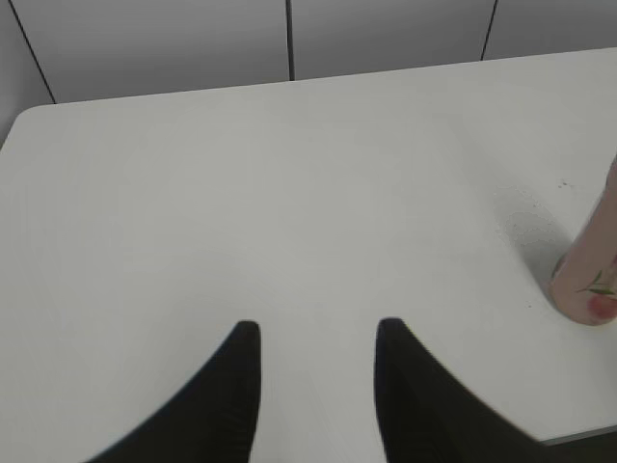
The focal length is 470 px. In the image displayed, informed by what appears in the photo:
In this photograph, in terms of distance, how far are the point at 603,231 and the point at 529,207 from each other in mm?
163

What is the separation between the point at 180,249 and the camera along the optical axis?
484mm

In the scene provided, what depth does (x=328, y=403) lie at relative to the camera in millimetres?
368

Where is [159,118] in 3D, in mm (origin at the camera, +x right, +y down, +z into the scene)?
(-203, -133, 648)

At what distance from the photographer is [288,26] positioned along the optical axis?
0.763 metres

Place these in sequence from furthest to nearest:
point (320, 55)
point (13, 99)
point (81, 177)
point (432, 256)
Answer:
point (320, 55)
point (13, 99)
point (81, 177)
point (432, 256)

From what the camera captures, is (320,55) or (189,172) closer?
(189,172)

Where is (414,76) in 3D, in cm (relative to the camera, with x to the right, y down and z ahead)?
(16.2, -21.3, 72.8)

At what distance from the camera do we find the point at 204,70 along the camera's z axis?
0.785 meters

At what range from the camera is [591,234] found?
37.6cm

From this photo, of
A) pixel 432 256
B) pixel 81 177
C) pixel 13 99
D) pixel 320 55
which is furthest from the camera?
pixel 320 55

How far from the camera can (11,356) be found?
40.1 cm

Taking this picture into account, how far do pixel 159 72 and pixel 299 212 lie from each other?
0.414 metres

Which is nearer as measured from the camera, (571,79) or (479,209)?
(479,209)

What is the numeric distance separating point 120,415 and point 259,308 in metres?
0.137

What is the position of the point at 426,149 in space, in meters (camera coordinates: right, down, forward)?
(0.149, -0.084, 0.600)

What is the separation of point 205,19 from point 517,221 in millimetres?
537

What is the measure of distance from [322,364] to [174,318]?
0.454ft

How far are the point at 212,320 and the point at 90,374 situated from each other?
104 millimetres

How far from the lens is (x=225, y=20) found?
738 millimetres

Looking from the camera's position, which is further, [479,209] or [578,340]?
[479,209]

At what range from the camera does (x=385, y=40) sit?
0.810 m

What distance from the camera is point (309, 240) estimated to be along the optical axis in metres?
0.490
